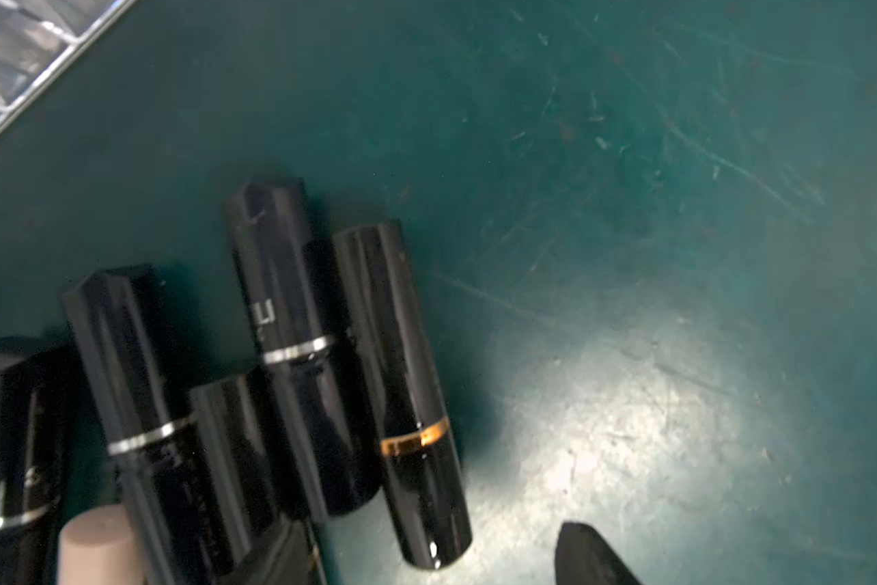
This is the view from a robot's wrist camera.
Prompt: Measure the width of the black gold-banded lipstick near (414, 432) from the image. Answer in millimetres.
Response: About 17 mm.

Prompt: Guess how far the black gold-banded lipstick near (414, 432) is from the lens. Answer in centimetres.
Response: About 11 cm.

